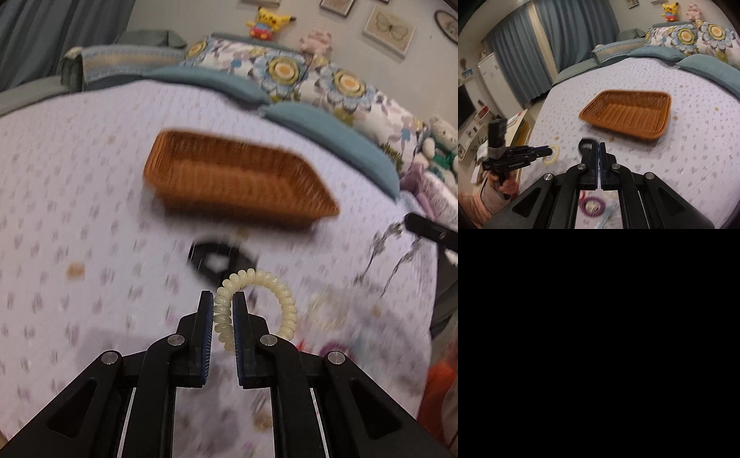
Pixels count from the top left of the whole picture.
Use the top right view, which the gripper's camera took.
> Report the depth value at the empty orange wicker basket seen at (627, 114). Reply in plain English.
Somewhere near 37.2 cm.
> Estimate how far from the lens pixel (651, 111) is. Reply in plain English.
It's 34.1 cm away.
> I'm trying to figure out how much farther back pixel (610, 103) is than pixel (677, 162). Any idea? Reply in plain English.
Close to 27.6 cm.
